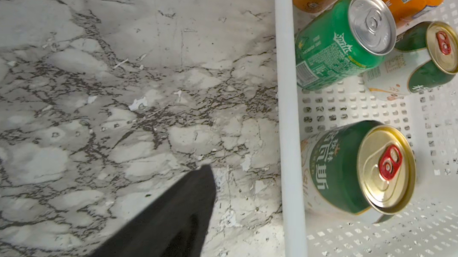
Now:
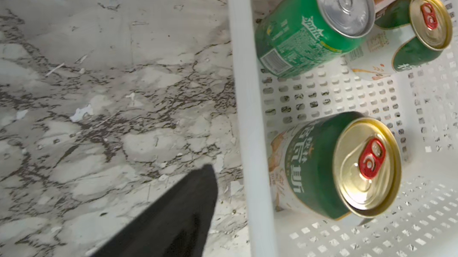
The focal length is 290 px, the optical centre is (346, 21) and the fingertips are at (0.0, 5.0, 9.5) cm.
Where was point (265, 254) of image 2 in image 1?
[297, 246]
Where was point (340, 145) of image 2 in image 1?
[363, 147]
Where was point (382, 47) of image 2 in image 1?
[399, 68]
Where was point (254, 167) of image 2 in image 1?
[289, 162]
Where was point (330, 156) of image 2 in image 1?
[354, 155]
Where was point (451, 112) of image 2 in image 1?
out of view
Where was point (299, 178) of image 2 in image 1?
[324, 176]
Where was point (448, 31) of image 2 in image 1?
out of view
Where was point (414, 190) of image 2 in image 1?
[423, 209]
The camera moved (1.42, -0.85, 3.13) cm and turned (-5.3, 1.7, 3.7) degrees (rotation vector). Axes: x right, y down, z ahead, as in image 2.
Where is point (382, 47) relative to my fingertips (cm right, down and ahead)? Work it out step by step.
In image 1: (399, 68)
Lens distortion: small
Without the rotation = (399, 68) rotated by (5.3, -1.7, -3.7) degrees = (392, 37)
Disparity in x = 392 − 382 = 10 px
Pixels from centre = 392 − 346 = 46 px
Depth = (focal length × move right − pixels from centre × move ahead) ÷ disparity = (290 × 1.42 − 46 × 3.13) ÷ 10 = (411.8 − 143.98) ÷ 10 = 267.82 ÷ 10 = 26.8 cm
Right of the camera ≈ 3.3 cm
Down from the camera ≈ 2.2 cm
From the fingertips = (right, down, depth) − fingertips = (3.3, 2.2, 26.8) − (0.0, 5.0, 9.5) = (3.3, -2.8, 17.3) cm
Would closing now pinch that exact spot? no
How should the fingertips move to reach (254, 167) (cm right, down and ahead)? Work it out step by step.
In image 1: (289, 162)
Lens distortion: small
Without the rotation = (289, 162) rotated by (5.3, -1.7, -3.7) degrees = (291, 134)
Disparity in x = 291 − 254 = 37 px
Pixels from centre = 291 − 346 = -55 px
Depth = (focal length × move right − pixels from centre × move ahead) ÷ disparity = (290 × 1.42 − (-55) × 3.13) ÷ 37 = (411.8 − (-172.15)) ÷ 37 = 583.95 ÷ 37 = 15.8 cm
Right of the camera ≈ -5.0 cm
Down from the camera ≈ 7.5 cm
From the fingertips = (right, down, depth) − fingertips = (-5.0, 7.5, 15.8) − (0.0, 5.0, 9.5) = (-5.0, 2.5, 6.3) cm
Would closing now pinch that exact spot? no
